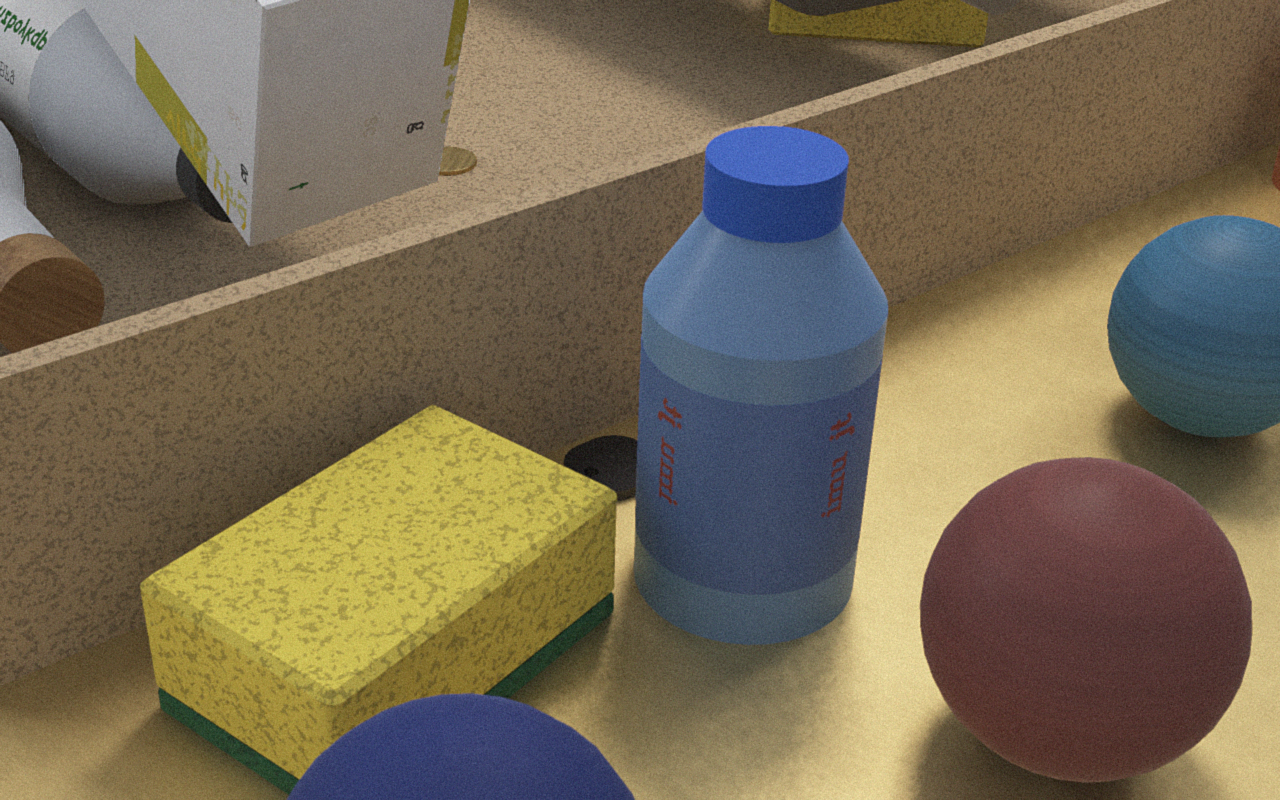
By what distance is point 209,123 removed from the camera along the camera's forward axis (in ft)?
1.52

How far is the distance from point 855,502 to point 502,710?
13.0cm

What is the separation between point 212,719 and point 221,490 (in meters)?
0.06

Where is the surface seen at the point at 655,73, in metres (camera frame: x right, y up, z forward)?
(0.006, 0.132, 0.675)

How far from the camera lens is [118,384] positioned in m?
0.35

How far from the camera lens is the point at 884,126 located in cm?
48.3

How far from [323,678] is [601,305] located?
0.494 ft

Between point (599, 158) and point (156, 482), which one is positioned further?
point (599, 158)

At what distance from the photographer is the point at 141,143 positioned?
515 millimetres

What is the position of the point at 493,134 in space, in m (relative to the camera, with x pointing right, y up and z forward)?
(-0.054, 0.098, 0.619)

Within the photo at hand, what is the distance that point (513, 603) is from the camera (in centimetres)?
35.6

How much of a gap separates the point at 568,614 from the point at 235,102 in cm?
16.9

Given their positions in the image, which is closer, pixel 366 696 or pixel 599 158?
pixel 366 696

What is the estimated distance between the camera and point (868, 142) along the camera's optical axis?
1.579 ft

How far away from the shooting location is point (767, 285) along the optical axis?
0.35 m

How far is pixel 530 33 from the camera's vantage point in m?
0.71

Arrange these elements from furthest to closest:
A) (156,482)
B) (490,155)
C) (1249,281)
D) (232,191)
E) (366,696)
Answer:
(490,155), (232,191), (1249,281), (156,482), (366,696)

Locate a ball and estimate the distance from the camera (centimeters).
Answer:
(1086, 619), 31.5 centimeters

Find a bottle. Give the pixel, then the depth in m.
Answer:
(758, 397), 0.351 m
